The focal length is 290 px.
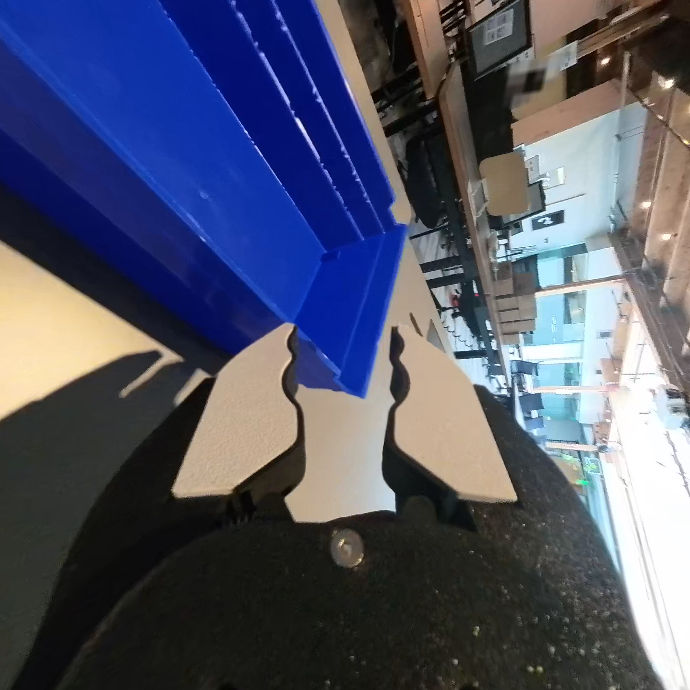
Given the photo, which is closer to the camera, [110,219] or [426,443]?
[426,443]

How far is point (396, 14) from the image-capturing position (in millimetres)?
1202

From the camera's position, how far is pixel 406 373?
94mm

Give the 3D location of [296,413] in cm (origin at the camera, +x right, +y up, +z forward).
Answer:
(-1.3, -1.9, 7.9)

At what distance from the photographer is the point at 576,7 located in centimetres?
460.4

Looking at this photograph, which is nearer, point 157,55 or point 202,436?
point 202,436

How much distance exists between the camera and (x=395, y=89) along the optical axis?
1.524m

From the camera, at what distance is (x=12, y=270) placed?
14.2 centimetres

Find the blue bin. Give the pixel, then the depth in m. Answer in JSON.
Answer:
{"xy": [149, 156], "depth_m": 0.199}

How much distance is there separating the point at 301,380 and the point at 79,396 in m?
0.128

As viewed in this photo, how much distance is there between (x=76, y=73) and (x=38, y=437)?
207 mm

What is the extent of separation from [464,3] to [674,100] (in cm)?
399.8

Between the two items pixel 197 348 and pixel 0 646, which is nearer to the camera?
pixel 0 646

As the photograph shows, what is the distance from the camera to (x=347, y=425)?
1.248ft

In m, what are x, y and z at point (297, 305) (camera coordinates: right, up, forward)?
(-0.052, 0.042, 0.312)

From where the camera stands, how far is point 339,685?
3.6 centimetres

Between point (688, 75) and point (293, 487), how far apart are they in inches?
210.16

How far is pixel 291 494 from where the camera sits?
28.4 cm
